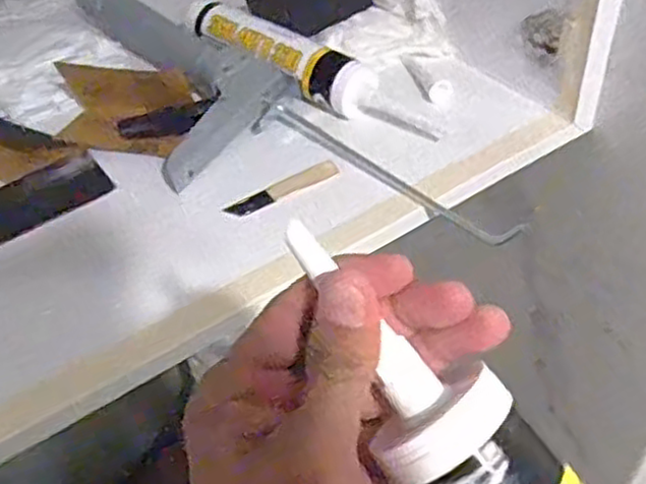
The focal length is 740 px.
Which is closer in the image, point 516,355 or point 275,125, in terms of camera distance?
point 275,125

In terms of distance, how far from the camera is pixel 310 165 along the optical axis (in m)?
0.62

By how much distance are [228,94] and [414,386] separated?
46.8 cm

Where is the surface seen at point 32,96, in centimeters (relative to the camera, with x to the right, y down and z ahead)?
(-28.2, -14.2, 71.4)

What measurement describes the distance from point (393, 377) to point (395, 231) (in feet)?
1.15

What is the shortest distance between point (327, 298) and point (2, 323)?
35.9 centimetres

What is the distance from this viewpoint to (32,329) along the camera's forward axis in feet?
1.68

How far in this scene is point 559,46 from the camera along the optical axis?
610 millimetres

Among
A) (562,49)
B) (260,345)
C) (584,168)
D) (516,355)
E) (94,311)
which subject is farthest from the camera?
(516,355)

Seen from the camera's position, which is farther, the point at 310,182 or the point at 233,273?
the point at 310,182

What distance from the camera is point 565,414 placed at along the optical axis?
3.160 ft

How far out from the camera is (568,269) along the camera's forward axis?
2.614 ft

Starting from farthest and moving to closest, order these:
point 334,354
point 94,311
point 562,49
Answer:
point 562,49 > point 94,311 > point 334,354

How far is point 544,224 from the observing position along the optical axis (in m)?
0.80

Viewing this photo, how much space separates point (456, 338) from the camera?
0.24m

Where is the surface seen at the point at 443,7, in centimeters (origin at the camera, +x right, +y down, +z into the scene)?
(11.6, -22.7, 71.7)

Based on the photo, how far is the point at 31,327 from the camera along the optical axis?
0.51 meters

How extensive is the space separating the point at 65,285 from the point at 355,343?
1.198 ft

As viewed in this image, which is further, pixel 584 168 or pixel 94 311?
pixel 584 168

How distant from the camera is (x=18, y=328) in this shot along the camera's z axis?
0.51 m

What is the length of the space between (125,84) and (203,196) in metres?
0.14

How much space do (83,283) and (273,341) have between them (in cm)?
32.6

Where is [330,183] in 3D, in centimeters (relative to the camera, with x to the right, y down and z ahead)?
(0.6, -4.9, 61.4)
